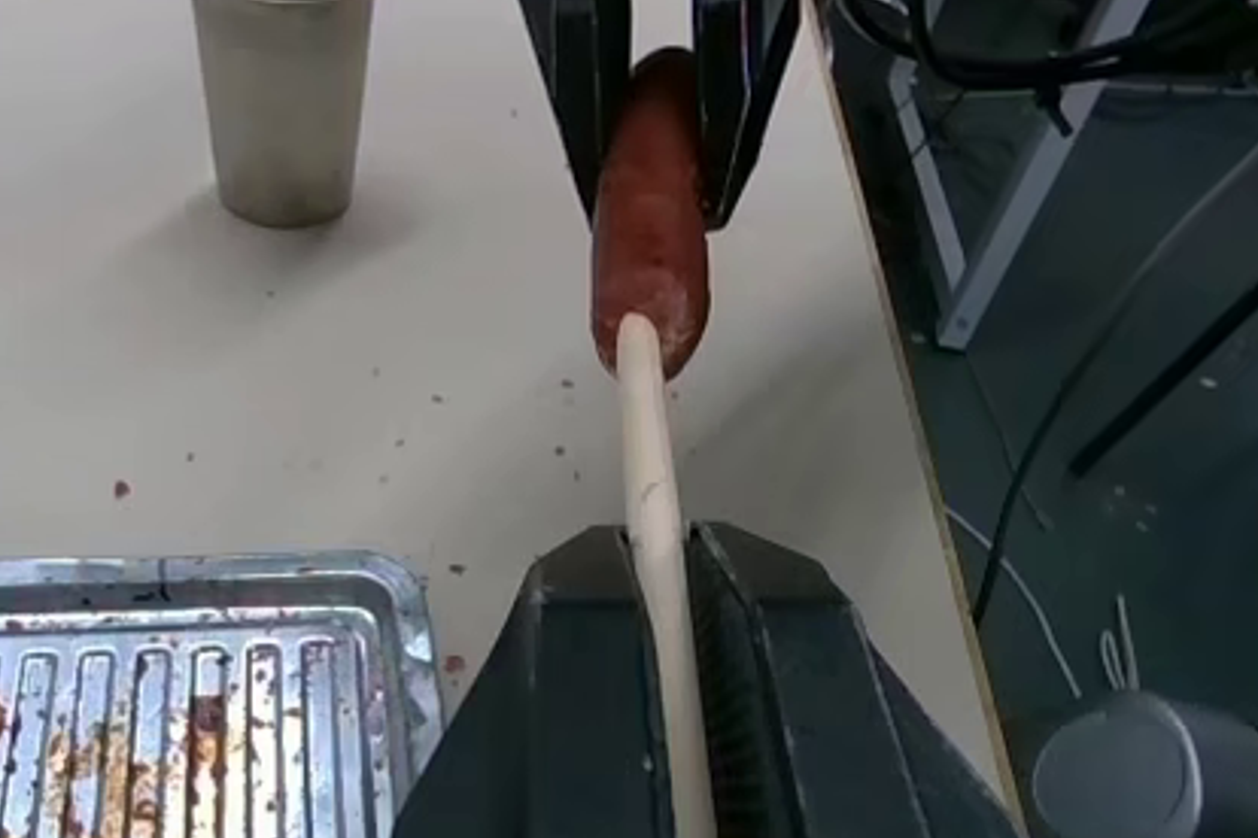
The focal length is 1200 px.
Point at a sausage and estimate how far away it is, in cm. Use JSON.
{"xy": [651, 238], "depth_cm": 15.1}
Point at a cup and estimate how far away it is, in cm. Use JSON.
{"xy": [281, 25], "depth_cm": 36.3}
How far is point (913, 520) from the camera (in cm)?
35.0
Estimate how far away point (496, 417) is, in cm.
36.0
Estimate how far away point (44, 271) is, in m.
0.380
